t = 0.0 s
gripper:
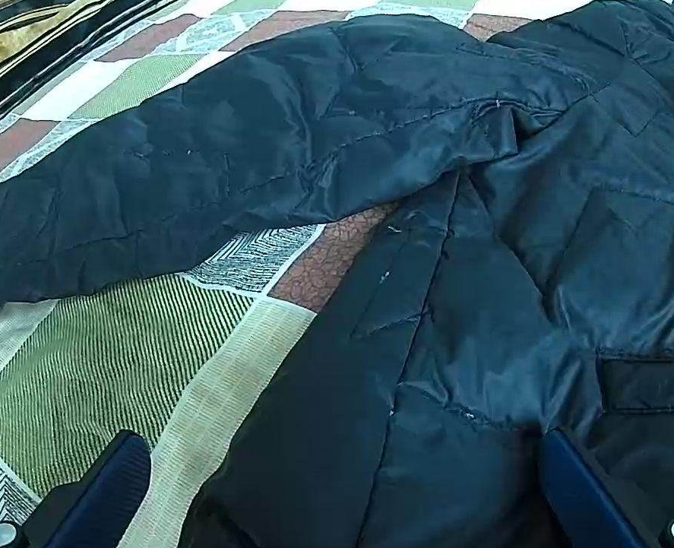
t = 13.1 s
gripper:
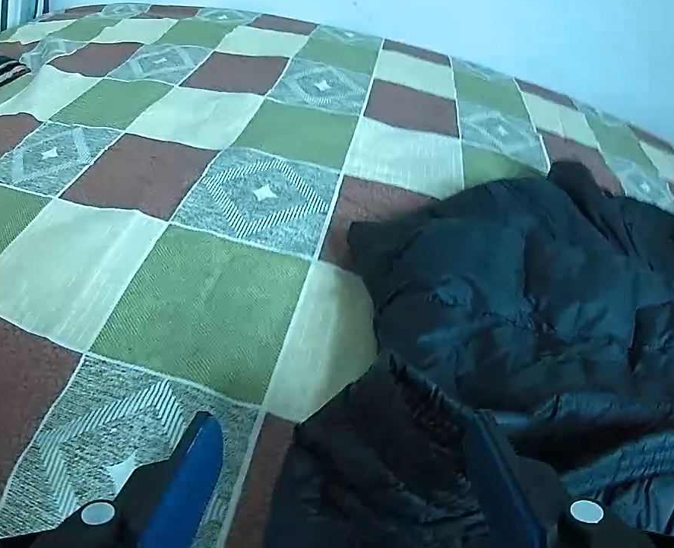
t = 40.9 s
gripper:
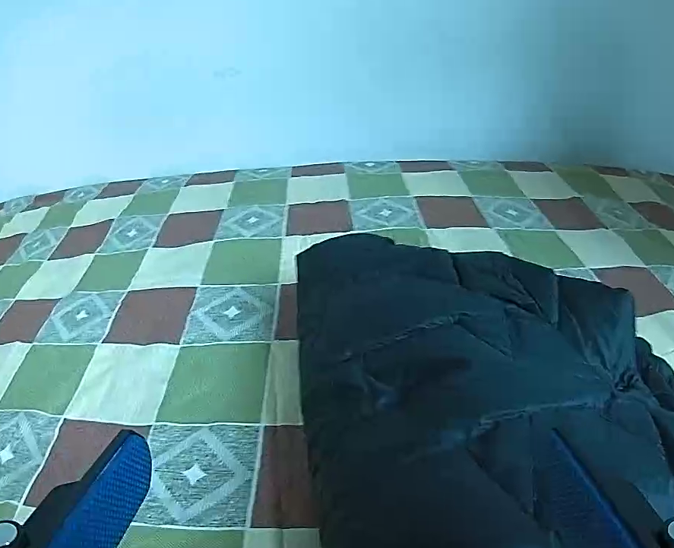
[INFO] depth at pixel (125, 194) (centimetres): 83.3
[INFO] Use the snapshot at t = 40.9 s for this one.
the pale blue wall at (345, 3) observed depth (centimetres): 75.9
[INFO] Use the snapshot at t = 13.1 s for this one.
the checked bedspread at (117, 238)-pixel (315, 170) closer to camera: checked bedspread at (117, 238)
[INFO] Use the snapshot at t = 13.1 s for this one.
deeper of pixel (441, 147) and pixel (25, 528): pixel (441, 147)
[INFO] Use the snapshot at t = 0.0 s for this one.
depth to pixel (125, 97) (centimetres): 34.1
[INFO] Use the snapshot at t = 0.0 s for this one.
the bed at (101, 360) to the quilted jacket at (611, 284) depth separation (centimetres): 3.8
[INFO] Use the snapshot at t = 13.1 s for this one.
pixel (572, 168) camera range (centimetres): 36.5
